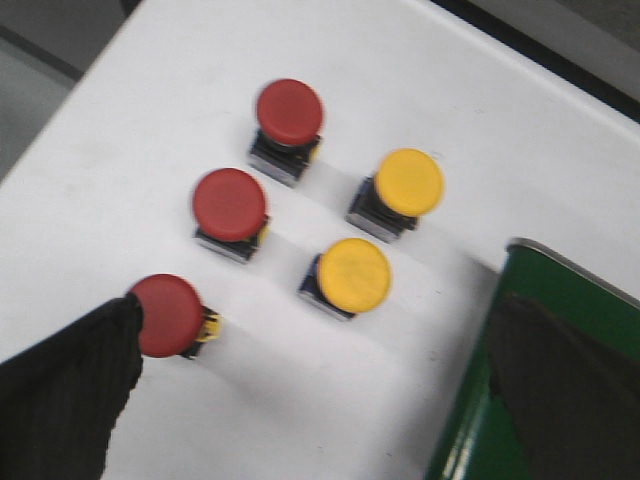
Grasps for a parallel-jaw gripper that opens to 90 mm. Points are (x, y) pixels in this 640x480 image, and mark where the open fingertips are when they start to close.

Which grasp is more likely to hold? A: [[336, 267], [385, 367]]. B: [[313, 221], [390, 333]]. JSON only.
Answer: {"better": "B", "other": "finger_hits_object"}

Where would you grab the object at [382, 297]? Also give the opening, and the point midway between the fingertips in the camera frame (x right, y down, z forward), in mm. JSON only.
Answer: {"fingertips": [[315, 236], [373, 328]], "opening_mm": 61, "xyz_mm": [13, 36, 277]}

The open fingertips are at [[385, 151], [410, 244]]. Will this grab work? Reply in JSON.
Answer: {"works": true}

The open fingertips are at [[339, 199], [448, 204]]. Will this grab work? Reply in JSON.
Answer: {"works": true}

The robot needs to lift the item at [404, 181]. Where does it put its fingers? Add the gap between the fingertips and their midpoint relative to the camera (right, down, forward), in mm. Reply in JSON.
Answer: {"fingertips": [[359, 160], [430, 233]], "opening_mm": 61, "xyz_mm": [44, -13, 296]}

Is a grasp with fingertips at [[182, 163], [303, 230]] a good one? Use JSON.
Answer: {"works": true}

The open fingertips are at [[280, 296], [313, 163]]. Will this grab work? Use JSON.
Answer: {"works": false, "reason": "misses"}

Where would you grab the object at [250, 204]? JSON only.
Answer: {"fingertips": [[173, 221], [284, 216]]}

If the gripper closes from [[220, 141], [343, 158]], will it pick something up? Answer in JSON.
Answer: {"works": true}

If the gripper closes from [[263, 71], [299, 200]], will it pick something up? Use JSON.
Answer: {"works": true}

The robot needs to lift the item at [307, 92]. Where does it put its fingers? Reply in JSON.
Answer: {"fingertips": [[234, 121], [333, 145]]}

